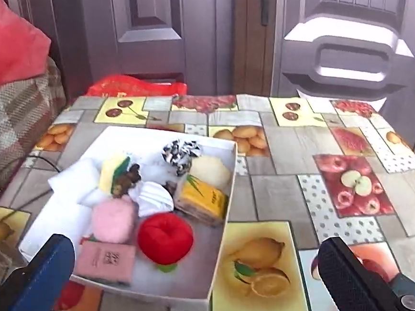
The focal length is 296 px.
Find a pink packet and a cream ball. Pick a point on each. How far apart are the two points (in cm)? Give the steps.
Pink packet: pixel (107, 261), depth ≈ 33.4 cm
Cream ball: pixel (209, 172), depth ≈ 47.3 cm
Difference in the image plane ≈ 16.7 cm
Depth difference = 47.3 − 33.4 = 13.9 cm
Total distance = √(difference in the image plane² + depth difference²) = √(16.7² + 13.9²) = 21.7 cm
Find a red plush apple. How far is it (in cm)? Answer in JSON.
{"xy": [164, 235], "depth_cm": 35.0}
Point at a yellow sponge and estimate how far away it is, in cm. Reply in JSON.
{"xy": [201, 199], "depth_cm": 39.7}
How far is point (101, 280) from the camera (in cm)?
32.8
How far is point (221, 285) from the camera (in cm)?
34.5
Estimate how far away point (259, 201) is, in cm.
46.1
